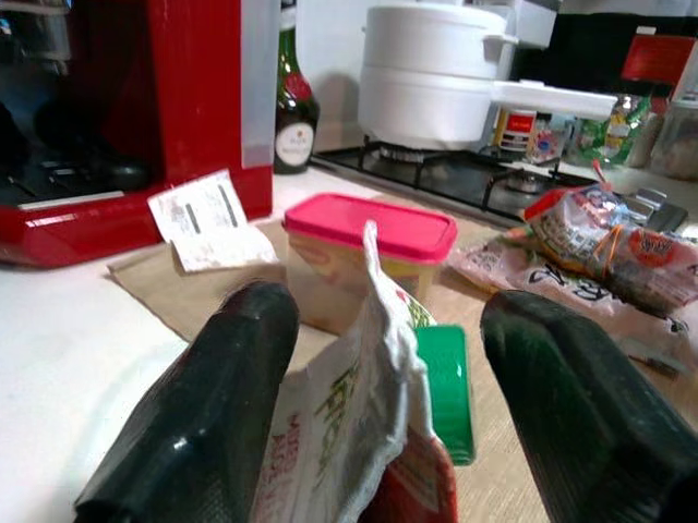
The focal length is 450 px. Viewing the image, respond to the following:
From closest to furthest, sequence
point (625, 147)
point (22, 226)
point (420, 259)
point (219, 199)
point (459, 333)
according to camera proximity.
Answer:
point (459, 333) → point (420, 259) → point (22, 226) → point (219, 199) → point (625, 147)

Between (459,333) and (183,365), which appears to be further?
(459,333)

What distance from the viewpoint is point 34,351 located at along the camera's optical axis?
8.41 inches

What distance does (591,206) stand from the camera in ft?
0.930

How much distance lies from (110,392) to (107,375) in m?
0.013

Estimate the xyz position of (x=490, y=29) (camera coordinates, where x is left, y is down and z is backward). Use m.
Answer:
(-0.174, -0.287, -0.542)

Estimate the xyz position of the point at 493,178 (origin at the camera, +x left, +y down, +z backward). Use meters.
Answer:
(-0.165, -0.097, -0.507)

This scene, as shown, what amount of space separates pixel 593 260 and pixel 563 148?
1.879 feet

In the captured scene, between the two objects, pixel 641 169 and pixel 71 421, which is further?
pixel 641 169

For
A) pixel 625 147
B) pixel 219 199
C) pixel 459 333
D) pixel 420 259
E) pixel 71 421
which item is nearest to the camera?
pixel 459 333

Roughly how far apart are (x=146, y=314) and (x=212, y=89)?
17.8 cm

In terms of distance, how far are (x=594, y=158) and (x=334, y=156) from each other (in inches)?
19.76

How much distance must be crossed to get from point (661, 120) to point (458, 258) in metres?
0.756

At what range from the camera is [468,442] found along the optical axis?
0.085 metres

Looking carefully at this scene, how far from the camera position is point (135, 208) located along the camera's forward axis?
0.319m

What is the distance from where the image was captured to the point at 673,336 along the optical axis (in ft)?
0.810

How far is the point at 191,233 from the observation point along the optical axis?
345 mm

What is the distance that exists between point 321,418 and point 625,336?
0.725 ft

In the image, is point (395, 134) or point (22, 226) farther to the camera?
point (395, 134)

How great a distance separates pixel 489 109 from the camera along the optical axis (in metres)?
0.616

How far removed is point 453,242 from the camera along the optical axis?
0.243 m

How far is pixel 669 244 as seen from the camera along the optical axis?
259 mm

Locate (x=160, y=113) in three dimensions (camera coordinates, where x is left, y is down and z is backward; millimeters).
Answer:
(137, -108, -321)
